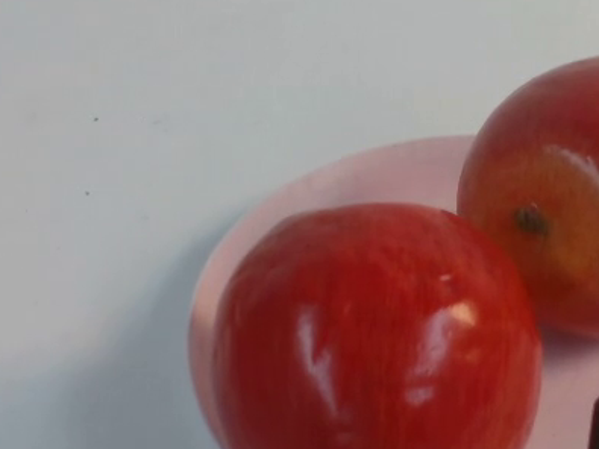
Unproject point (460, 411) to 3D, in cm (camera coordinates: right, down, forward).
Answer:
(3.4, 4.0, 19.2)

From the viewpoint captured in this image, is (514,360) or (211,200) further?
(211,200)

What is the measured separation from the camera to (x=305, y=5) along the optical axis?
46.8cm

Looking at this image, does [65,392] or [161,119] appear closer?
[65,392]

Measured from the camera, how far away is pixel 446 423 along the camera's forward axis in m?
0.191

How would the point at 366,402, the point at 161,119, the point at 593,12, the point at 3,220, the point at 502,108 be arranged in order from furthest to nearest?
1. the point at 593,12
2. the point at 161,119
3. the point at 3,220
4. the point at 502,108
5. the point at 366,402

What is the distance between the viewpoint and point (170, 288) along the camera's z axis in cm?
31.4

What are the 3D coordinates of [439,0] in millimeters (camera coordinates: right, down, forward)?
(69, -111, 465)

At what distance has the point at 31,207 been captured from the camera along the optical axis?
0.352 meters

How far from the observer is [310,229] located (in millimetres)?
211

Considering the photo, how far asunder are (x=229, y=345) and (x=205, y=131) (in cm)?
19.0

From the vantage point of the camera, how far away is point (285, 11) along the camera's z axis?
1.523 ft

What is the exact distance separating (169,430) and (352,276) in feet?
0.330

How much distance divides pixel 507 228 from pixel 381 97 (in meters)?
0.162

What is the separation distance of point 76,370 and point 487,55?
0.787ft

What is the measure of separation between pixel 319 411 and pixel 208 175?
0.185 m

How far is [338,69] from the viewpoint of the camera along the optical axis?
16.55 inches

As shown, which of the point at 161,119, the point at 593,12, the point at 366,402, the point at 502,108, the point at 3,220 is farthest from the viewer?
the point at 593,12

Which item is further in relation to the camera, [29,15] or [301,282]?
[29,15]

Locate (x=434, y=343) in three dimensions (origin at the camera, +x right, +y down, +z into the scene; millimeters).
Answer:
(28, 25, 191)

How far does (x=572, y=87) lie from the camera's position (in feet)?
0.812

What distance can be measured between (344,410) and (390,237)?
0.040 metres

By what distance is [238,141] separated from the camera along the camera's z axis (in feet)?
1.246
